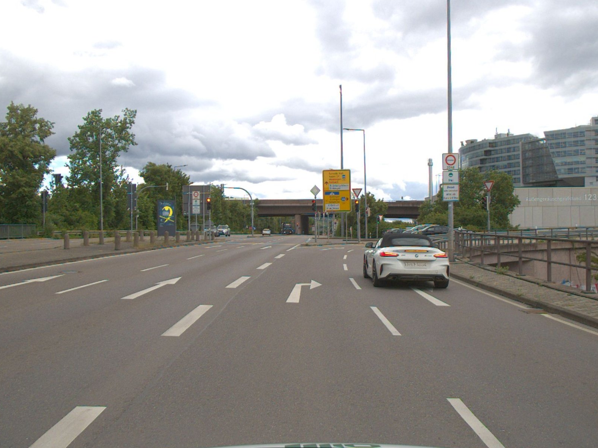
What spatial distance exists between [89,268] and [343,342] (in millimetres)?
13248

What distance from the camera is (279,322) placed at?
9.39 meters

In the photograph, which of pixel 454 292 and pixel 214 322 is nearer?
pixel 214 322

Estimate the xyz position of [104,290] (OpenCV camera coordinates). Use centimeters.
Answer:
(-431, 140, 1339)

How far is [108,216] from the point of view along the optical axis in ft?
222

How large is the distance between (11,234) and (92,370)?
40.7 meters

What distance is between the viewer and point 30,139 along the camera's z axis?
156 feet

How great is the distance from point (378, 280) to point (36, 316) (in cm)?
799

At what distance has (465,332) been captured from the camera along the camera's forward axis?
878 cm

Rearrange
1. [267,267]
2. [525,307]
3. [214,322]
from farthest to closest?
1. [267,267]
2. [525,307]
3. [214,322]

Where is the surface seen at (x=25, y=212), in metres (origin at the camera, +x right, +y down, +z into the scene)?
(-21.81, -0.84, 48.16)

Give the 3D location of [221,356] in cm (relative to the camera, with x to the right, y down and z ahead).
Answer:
(-89, 145, 693)

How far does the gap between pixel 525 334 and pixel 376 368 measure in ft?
10.7

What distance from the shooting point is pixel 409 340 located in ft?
26.4

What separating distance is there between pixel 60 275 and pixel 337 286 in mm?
7723

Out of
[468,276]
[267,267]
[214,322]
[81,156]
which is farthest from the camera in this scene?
[81,156]

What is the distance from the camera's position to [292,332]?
8.67 metres

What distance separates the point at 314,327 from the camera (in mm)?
9061

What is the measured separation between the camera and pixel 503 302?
12.5m

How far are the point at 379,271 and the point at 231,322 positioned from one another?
6.10 m

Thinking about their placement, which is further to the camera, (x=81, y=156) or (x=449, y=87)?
(x=81, y=156)

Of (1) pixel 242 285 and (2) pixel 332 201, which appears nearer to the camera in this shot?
(1) pixel 242 285

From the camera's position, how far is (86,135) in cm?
6409
